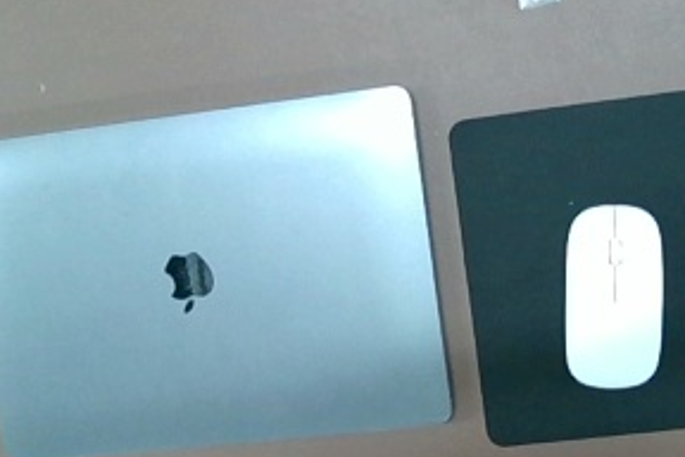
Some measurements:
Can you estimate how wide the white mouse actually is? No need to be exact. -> 6 centimetres
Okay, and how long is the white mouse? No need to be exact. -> 11 centimetres
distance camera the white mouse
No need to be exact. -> 57 centimetres
